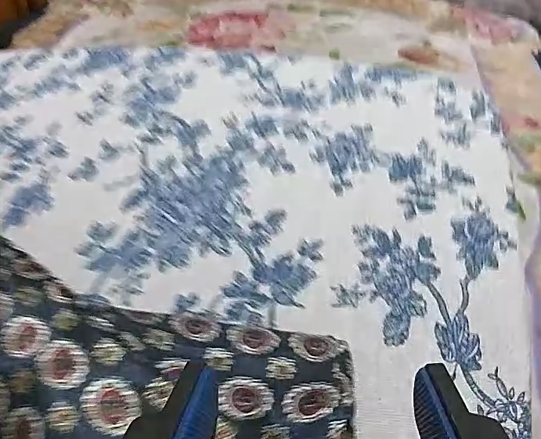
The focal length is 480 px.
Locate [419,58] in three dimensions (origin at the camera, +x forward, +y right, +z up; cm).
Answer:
(100.4, 32.2, 36.2)

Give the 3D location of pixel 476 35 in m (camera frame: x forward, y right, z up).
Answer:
(1.117, 0.519, 0.486)

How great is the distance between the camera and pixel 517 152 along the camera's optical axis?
75.2cm

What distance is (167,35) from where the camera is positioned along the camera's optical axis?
1114 mm

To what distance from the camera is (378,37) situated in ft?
3.541

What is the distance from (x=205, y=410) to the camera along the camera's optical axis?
10.7 centimetres

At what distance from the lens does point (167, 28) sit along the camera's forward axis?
45.01 inches

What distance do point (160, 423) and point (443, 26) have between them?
1.278 meters

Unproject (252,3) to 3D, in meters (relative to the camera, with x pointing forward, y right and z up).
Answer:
(1.248, -0.058, 0.594)

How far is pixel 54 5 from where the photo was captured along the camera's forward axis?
1309 mm

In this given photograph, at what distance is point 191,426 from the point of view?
9.7cm

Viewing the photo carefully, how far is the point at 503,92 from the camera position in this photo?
908 millimetres

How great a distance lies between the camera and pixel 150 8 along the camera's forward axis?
49.50 inches

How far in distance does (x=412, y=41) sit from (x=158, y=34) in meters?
0.612
